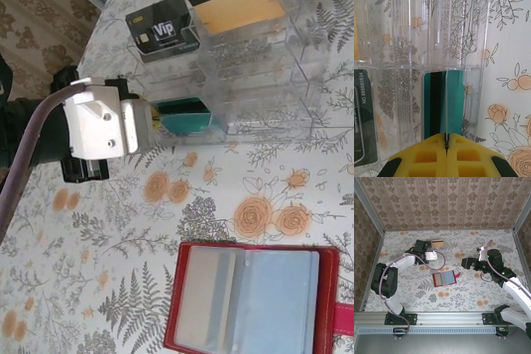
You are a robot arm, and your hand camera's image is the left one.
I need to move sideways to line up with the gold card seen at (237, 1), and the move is 2.2 inches right.
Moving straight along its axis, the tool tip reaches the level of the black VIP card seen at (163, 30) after 14.8 inches.
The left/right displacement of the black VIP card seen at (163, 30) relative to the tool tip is 0.5 inches left.
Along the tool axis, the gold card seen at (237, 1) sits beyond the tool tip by 12.1 inches.
